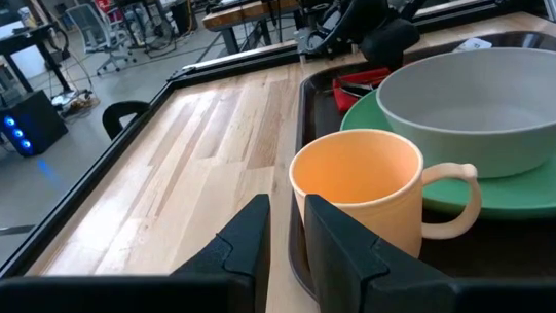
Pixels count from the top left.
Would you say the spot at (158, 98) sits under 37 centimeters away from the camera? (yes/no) No
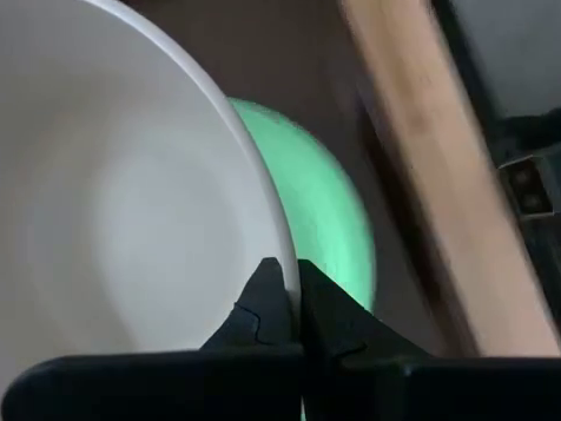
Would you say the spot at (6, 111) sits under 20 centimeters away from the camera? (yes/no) Yes
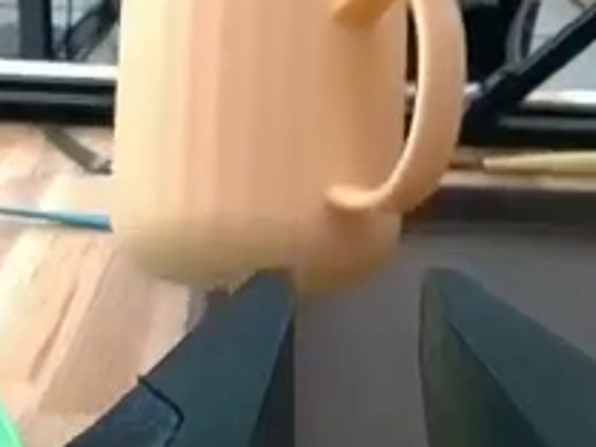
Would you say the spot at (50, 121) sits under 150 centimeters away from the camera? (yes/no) Yes
